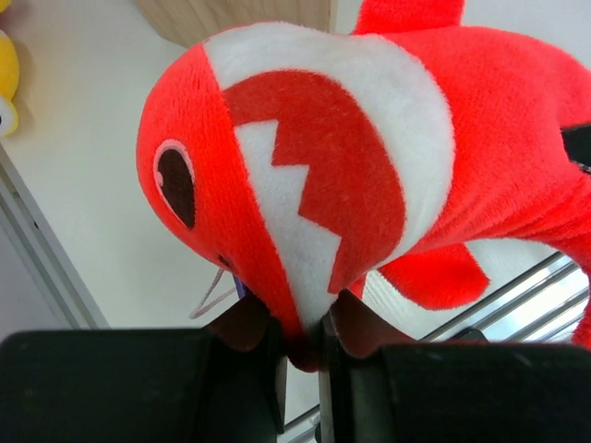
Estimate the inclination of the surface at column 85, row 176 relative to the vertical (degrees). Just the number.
90

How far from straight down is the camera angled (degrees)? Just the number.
4

